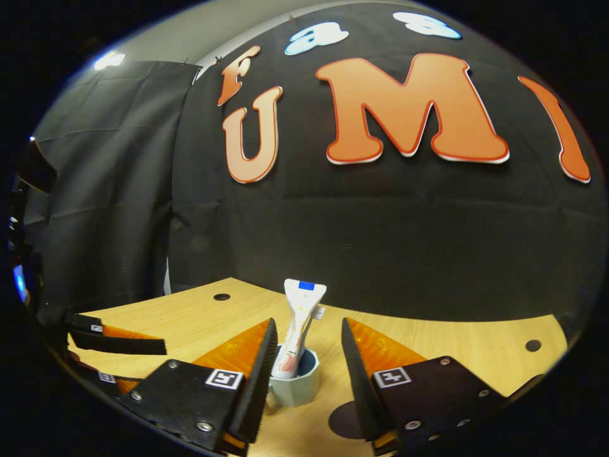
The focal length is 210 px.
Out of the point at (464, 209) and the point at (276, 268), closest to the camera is the point at (464, 209).
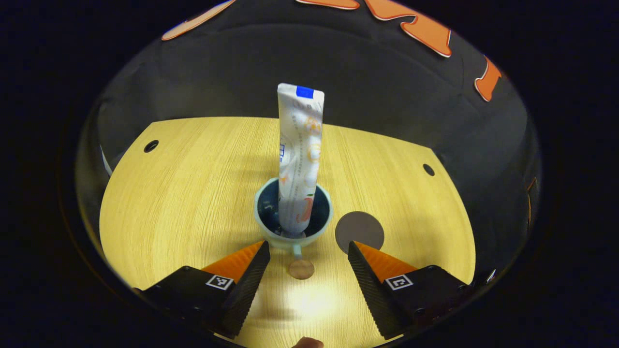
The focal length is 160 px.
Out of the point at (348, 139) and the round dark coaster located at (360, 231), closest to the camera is the round dark coaster located at (360, 231).
